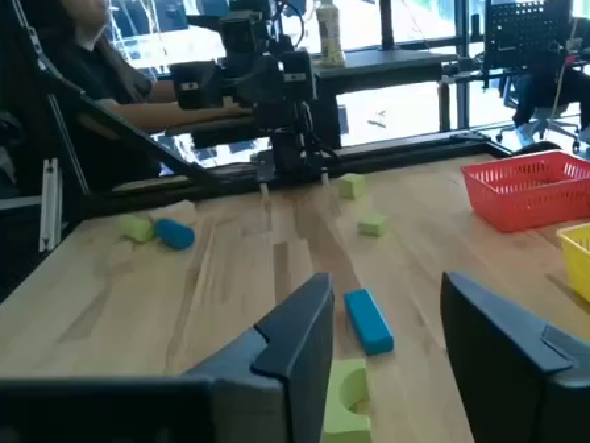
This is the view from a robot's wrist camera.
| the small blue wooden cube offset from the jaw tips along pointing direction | 19.6cm |
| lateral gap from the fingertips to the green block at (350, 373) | left: 1.0cm |
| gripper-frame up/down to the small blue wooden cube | down: 15.6cm |
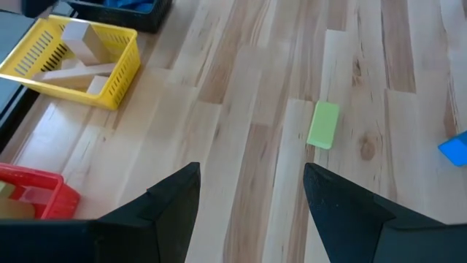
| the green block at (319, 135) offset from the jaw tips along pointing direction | 18.3cm |
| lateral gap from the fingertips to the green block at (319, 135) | right: 9.6cm |
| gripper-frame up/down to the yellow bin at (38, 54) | up: 4.8cm |
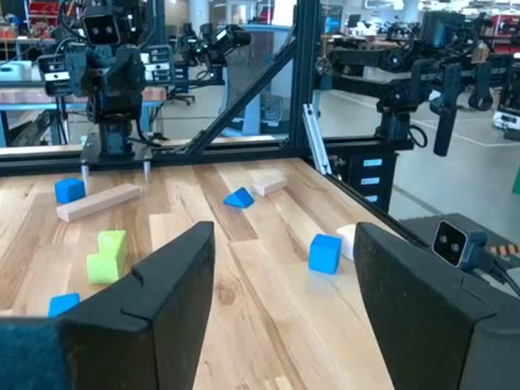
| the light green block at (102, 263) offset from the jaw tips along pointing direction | 25.2cm |
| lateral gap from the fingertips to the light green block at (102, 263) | left: 16.9cm |
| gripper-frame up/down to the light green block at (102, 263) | down: 17.0cm |
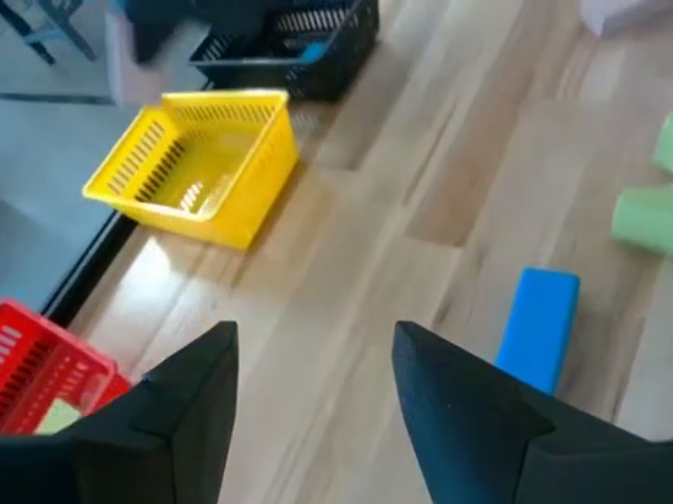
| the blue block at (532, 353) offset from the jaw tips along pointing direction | 8.6cm |
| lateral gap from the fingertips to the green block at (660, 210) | right: 15.6cm |
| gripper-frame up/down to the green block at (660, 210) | up: 0.8cm |
